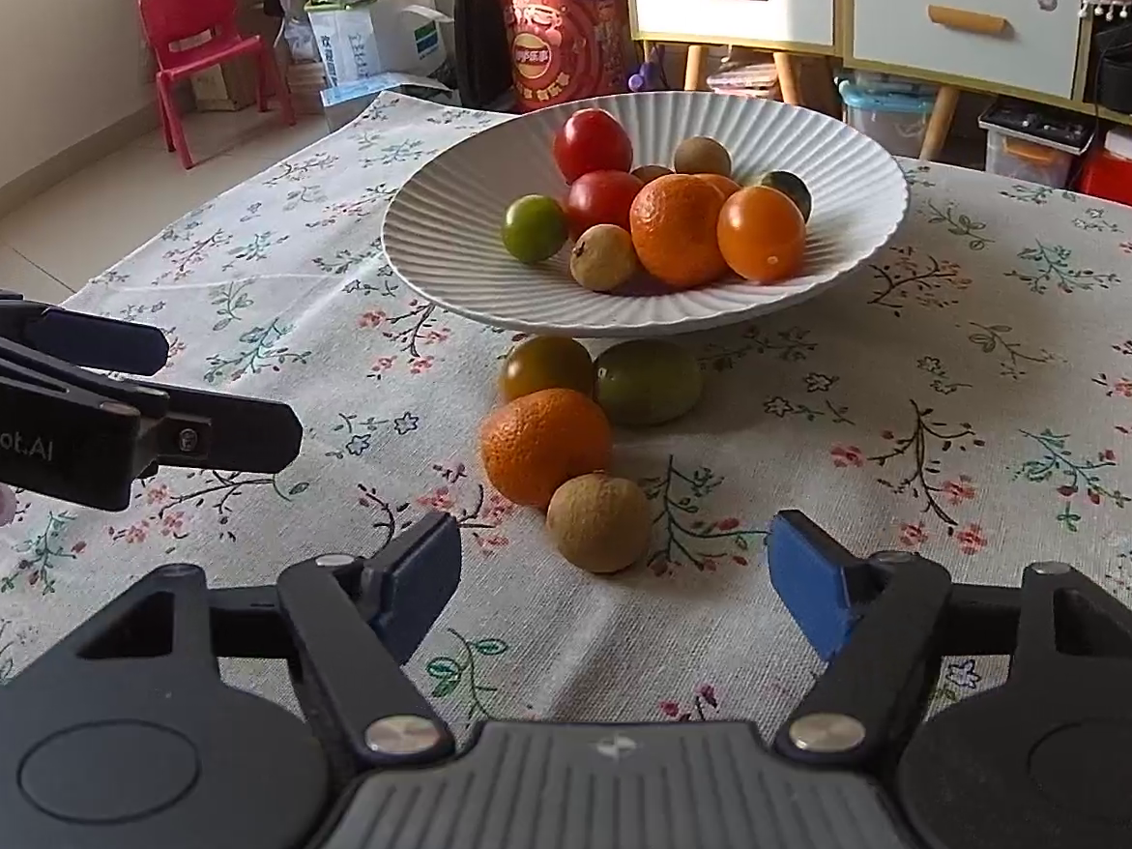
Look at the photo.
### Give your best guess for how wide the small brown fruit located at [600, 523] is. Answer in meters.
around 0.027 m

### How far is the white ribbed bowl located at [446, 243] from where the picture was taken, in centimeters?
around 28.0 cm

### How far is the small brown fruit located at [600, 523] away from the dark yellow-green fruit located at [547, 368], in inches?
around 2.5 in

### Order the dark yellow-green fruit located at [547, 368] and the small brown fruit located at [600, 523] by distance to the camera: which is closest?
the small brown fruit

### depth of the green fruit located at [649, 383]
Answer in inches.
around 8.6 in

